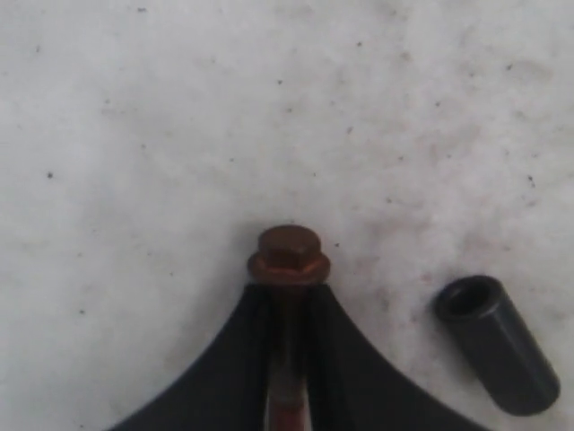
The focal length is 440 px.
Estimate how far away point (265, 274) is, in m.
0.104
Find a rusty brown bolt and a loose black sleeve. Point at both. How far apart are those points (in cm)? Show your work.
Rusty brown bolt: at (289, 256), depth ≈ 10.2 cm
Loose black sleeve: at (498, 341), depth ≈ 10.3 cm
Gap in the image plane ≈ 5.3 cm
Depth gap = 10.3 - 10.2 = 0.1 cm
Total distance = √(gap in the image plane² + depth gap²) = √(5.3² + 0.1²) = 5.3 cm
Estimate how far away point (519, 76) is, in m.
0.102
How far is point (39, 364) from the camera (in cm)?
12.2
